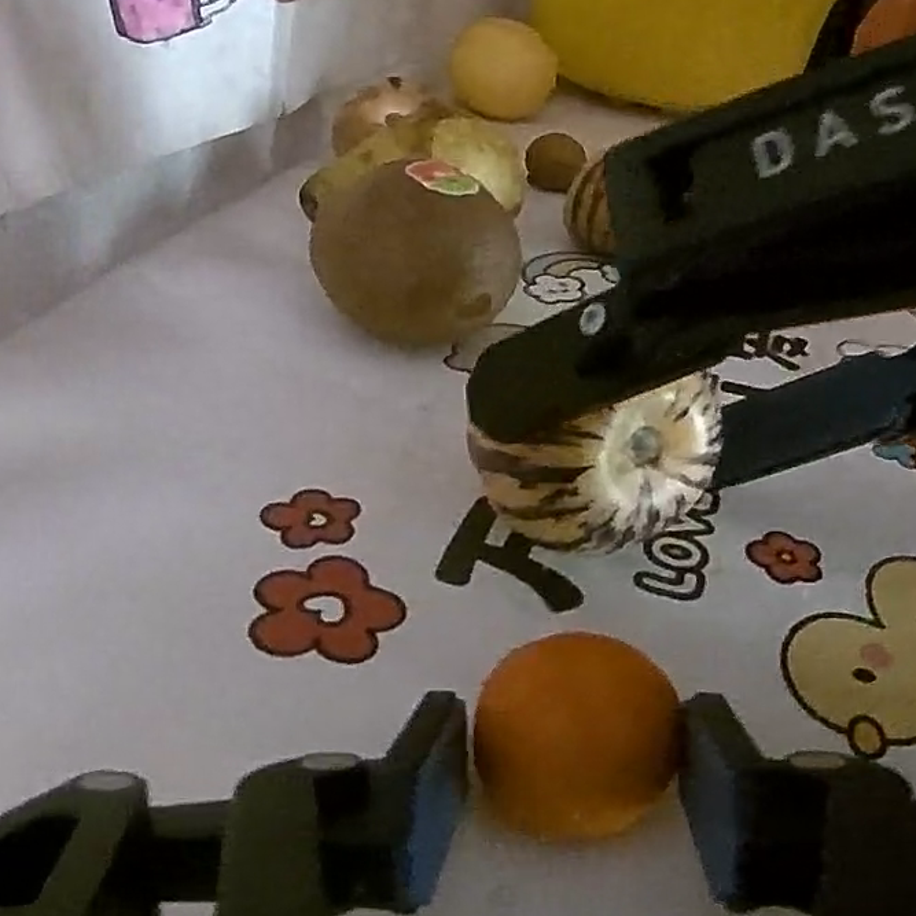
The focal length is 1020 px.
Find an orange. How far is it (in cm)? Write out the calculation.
Pixel: (573, 738)
Opposite edges: (576, 632), (576, 839)
Span in pixels = 839 − 632 = 207 px
True span ≈ 3.3 cm
Depth = focal length × true span / span in pixels = 1020 × 3.3 / 207 = 16.3 cm
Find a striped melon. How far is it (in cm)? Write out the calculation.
Pixel: (626, 471)
Opposite edges: (489, 501), (718, 448)
Span in pixels = √((718 − 489)² + (501 − 448)²) = 235 px
True span ≈ 4.9 cm
Depth = focal length × true span / span in pixels = 1020 × 4.9 / 235 = 21.3 cm
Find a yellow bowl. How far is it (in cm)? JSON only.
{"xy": [665, 32], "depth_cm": 52.0}
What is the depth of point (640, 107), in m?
0.574
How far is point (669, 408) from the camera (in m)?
0.206
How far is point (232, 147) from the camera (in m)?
0.360
